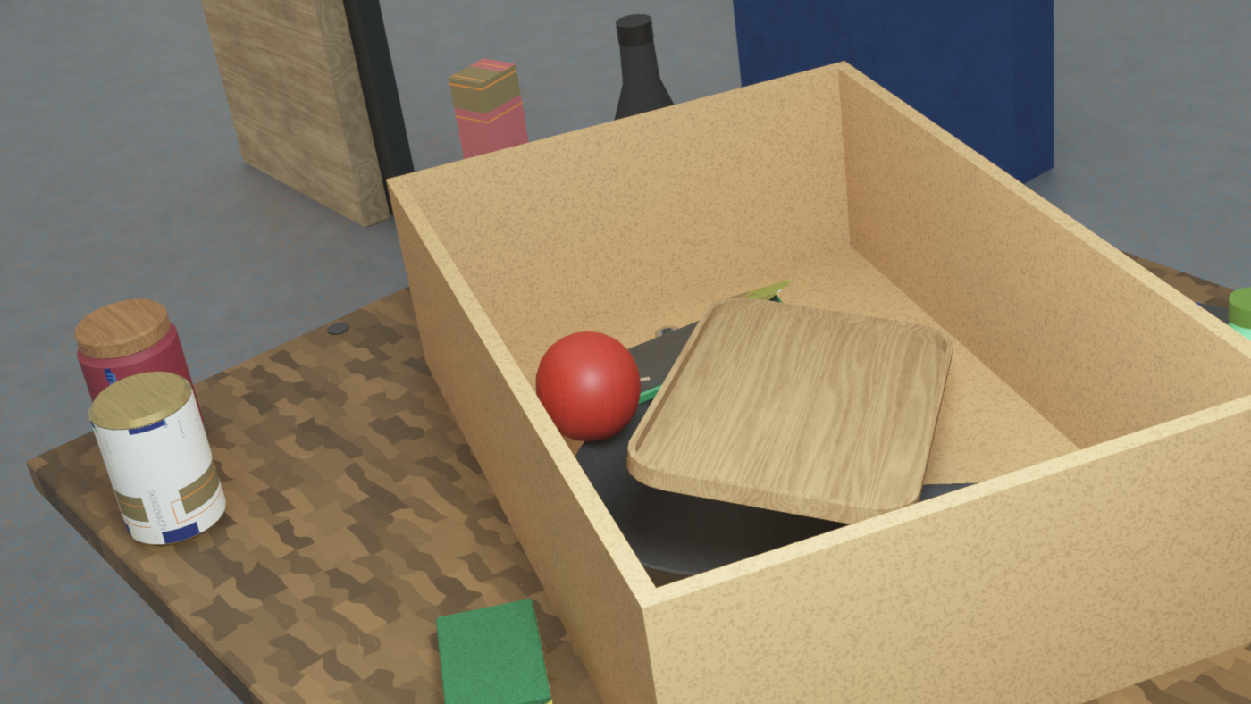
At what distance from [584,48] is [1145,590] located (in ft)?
11.329

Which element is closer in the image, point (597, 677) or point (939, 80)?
point (597, 677)

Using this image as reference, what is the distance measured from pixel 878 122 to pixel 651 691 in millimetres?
641

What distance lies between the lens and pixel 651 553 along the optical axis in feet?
3.843

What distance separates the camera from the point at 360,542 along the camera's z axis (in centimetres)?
123.8

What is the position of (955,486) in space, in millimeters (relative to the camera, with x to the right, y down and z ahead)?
(213, 87, 1115)

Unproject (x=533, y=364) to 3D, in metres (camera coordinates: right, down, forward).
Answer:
(-0.076, 0.011, 1.418)

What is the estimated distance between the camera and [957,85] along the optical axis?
3.336 meters

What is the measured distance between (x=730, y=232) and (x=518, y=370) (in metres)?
0.442

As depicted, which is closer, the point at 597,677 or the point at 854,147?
the point at 597,677

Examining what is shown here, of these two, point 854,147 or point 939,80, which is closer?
point 854,147

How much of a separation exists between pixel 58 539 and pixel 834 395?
1.886m

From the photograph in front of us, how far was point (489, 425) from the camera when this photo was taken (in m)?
1.198

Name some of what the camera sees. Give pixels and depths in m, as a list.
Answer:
- tray (796, 411): 1.128 m

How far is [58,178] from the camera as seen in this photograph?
4004 millimetres

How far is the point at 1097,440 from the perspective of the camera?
1189 millimetres

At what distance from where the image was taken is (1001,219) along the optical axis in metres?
1.235

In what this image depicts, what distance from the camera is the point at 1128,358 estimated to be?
3.670 ft
